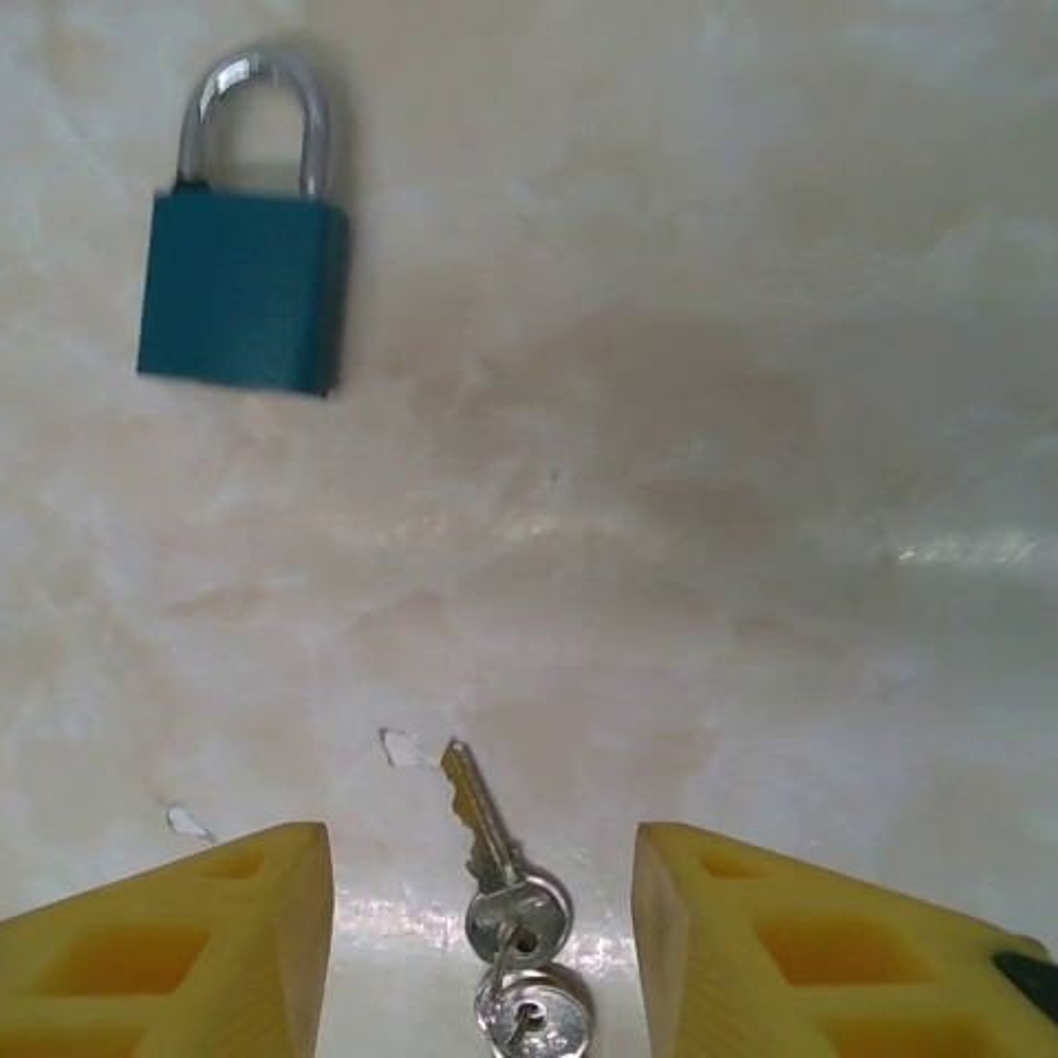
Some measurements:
Q: Which direction, as seen by the camera, would carry the silver key near (532, 1015) toward the dark padlock rather than away from it: right or left?
A: Left
Q: Of the left or right border of the picture, which does the dark padlock sit nearer to?
A: Left
Q: Suppose the marble and a cup placed at the exact middle of the image trade positions. Which way does the cup travel, left or right?
A: Right
